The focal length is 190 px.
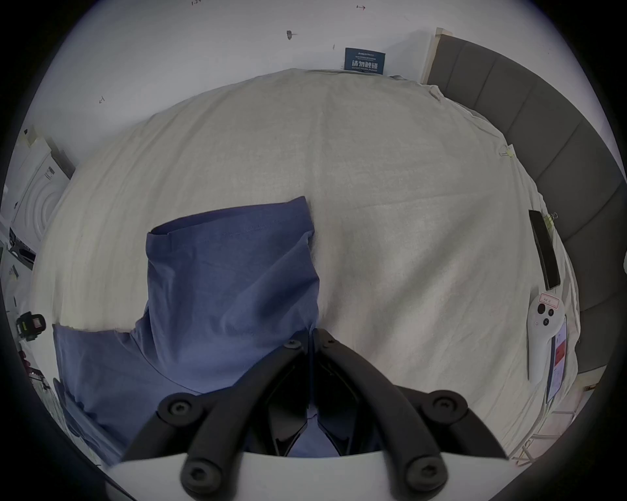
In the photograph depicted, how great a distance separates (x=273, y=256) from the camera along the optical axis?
15.7 centimetres

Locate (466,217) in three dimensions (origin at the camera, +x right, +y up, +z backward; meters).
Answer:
(0.188, 0.042, -0.176)

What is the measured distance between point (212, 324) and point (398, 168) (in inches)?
10.58

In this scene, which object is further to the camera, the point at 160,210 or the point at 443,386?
the point at 160,210

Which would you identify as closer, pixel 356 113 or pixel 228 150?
pixel 228 150

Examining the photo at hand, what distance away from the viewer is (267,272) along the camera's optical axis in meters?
0.147

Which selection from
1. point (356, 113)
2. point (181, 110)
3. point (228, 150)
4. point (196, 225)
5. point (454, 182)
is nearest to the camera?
point (196, 225)

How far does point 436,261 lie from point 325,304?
116 mm

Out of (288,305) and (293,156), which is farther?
(293,156)

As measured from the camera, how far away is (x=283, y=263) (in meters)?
0.148

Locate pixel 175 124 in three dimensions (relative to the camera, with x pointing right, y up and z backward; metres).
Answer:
(-0.360, 0.330, -0.318)

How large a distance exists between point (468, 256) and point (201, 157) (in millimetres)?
383

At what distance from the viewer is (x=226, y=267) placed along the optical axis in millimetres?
157

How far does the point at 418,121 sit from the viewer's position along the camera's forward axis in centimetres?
27.2

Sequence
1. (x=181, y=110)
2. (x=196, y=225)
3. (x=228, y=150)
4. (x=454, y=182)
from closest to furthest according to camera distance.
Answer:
(x=196, y=225), (x=454, y=182), (x=228, y=150), (x=181, y=110)

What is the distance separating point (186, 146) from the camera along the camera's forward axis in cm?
25.3

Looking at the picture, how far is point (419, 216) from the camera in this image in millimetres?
177

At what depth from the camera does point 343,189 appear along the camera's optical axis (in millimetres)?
193

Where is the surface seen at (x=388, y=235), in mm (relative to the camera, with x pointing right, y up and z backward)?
(72, 15, -169)

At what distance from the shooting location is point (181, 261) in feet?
0.522

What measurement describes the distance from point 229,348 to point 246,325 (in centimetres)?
2.7

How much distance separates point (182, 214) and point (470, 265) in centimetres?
33.5

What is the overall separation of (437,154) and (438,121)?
0.166 metres
